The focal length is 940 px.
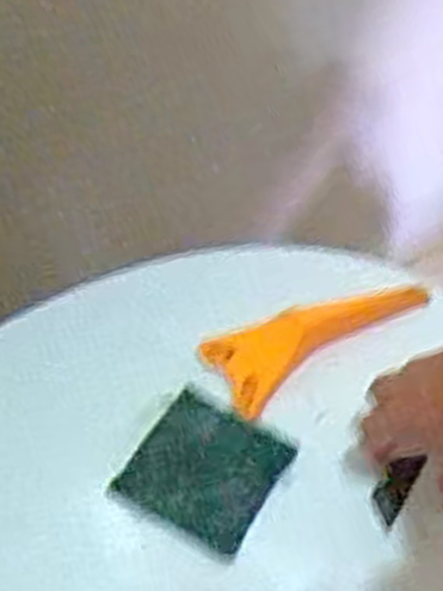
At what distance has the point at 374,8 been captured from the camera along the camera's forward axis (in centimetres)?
94.1

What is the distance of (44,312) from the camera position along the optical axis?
60.8 centimetres

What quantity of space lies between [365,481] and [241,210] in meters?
0.54

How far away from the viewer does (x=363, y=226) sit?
3.802ft

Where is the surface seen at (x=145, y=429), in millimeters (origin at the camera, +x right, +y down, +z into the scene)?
(-43, 75, 541)

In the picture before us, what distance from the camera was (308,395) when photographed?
0.57m

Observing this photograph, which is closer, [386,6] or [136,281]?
[136,281]

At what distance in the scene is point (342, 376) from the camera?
1.900 ft

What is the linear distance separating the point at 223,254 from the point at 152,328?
0.254ft

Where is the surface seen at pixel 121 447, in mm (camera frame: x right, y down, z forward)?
(-56, 84, 539)

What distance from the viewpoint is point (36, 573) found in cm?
50.4

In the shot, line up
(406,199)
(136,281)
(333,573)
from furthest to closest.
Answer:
(406,199) > (136,281) > (333,573)

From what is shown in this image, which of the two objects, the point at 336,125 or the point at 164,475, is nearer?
the point at 164,475

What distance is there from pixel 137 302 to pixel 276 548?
185mm

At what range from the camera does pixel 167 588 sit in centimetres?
50.8

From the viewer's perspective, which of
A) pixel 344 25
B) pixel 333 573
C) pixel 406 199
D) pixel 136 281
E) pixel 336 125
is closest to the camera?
pixel 333 573

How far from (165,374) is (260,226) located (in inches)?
20.43

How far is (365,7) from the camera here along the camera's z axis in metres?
0.93

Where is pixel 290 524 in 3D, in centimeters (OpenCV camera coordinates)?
(3.8, 12.5, 52.3)

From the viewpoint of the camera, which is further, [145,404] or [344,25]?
[344,25]

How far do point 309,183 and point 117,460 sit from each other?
58.6cm

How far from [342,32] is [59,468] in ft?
1.86

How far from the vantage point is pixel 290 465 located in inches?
21.20
